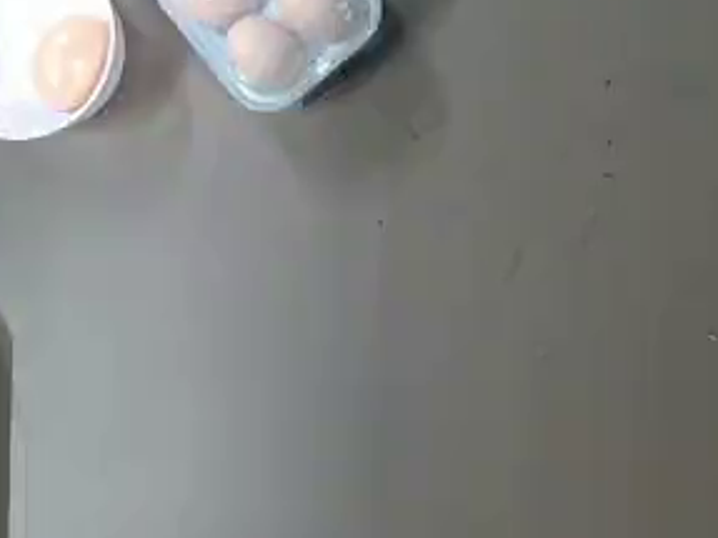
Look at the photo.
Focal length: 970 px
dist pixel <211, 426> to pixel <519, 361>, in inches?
7.9 in

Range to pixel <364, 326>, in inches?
24.3 in

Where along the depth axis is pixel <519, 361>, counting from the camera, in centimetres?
60.2 cm

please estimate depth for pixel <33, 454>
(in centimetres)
65.2 cm

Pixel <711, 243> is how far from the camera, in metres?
0.582 m

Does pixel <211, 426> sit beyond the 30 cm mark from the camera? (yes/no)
yes

